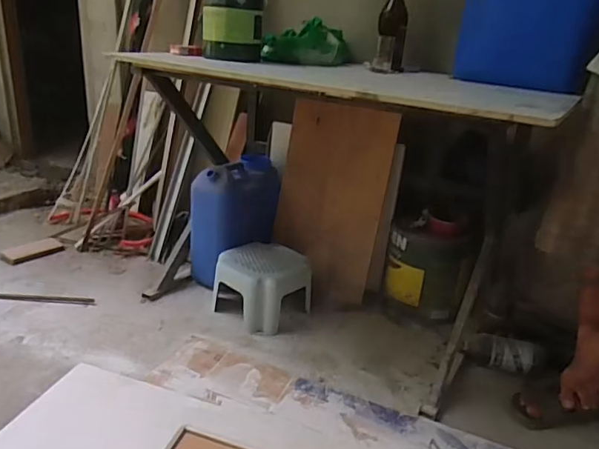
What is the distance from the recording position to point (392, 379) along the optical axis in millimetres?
1322

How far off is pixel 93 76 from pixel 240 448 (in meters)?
2.051

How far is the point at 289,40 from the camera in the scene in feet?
4.815

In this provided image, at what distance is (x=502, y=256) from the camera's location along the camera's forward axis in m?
1.423

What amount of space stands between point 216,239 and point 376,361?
2.065 ft

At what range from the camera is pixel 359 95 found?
929 millimetres

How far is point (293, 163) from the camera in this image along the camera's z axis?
5.632 feet

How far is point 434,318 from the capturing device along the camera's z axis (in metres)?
1.562

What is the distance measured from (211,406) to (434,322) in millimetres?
756

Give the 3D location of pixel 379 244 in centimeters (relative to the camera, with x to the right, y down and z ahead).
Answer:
(26.3, 6.7, 163.6)

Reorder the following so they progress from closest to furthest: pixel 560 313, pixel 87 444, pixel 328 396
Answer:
1. pixel 87 444
2. pixel 328 396
3. pixel 560 313

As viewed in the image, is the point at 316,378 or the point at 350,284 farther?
the point at 350,284

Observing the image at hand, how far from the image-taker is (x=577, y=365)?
116.9 cm

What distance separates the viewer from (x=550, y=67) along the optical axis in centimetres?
121.1

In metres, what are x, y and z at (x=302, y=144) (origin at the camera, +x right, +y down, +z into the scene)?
(0.011, -0.272, 1.689)

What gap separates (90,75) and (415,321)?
1.976 meters

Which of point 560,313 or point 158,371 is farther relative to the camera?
point 560,313

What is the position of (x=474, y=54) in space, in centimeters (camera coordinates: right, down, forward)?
(48.1, -46.7, 136.3)

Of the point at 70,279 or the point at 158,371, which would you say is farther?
the point at 70,279

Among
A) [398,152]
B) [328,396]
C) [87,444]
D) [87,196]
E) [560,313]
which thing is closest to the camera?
[87,444]

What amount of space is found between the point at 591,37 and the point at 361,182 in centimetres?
73.3

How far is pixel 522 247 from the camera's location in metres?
1.388

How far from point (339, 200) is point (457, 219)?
386 mm
